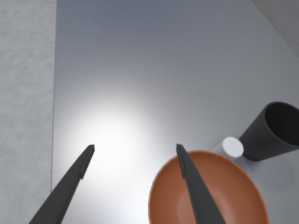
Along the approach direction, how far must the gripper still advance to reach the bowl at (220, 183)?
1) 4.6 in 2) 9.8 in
1
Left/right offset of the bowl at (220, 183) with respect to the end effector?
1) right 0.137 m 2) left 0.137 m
1
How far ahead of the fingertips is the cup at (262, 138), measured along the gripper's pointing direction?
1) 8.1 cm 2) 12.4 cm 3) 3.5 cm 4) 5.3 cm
2
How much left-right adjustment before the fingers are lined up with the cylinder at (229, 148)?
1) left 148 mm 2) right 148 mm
2
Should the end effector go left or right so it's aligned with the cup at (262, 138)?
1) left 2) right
2
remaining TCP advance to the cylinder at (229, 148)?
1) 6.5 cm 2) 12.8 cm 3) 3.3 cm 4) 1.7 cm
2
